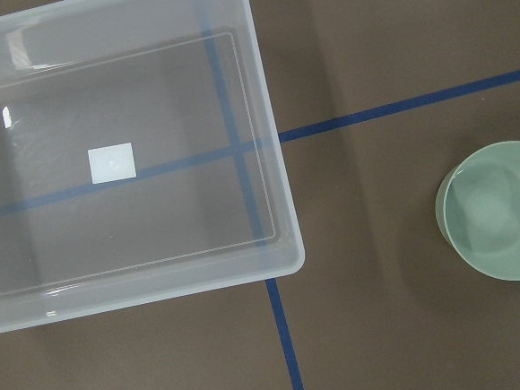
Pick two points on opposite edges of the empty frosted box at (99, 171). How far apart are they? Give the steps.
Real span: about 24.0 cm
Opposite edges: (64, 2), (127, 306)
Span in the image = sqrt((127 - 64)^2 + (306 - 2)^2) = 310 px
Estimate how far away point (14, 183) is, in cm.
42.5
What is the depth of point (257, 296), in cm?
40.9
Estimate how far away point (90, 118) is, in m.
0.421
